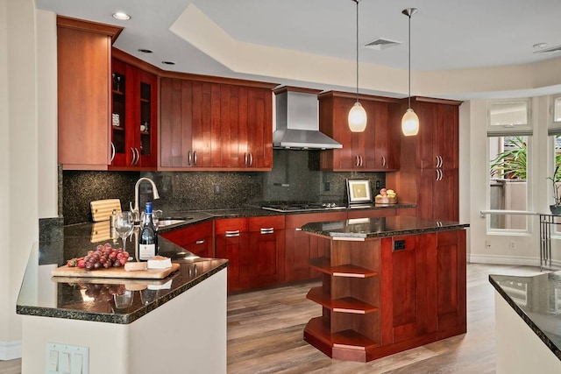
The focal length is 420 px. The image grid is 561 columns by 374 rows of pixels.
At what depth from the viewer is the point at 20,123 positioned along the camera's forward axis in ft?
9.27

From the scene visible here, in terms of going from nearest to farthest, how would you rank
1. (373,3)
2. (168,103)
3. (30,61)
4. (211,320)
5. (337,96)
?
(211,320) → (30,61) → (373,3) → (168,103) → (337,96)

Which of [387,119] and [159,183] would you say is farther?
[387,119]

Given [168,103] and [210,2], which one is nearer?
[210,2]

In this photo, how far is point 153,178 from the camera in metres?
4.56

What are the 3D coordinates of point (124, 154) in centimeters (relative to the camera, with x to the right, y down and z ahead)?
(-135, -28, 362)

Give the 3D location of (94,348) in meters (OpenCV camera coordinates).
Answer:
(-0.58, 0.50, 1.29)

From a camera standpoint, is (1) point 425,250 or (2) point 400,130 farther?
(2) point 400,130

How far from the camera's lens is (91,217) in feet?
12.0

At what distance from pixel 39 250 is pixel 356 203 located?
4279 mm

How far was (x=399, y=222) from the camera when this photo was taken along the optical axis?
3531 millimetres

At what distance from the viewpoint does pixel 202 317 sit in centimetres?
179

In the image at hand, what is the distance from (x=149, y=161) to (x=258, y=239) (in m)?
1.43

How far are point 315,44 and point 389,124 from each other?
2.11m

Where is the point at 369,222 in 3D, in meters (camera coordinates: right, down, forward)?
(0.75, 0.30, 3.50)

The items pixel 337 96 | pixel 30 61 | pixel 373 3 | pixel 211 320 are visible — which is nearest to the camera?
pixel 211 320

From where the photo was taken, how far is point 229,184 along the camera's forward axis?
199 inches

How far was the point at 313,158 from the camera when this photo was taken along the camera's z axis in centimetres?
570

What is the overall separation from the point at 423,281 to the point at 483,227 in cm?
362

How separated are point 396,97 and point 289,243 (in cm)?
266

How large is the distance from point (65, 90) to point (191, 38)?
107cm

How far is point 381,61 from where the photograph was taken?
5105 millimetres

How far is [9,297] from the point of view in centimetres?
290
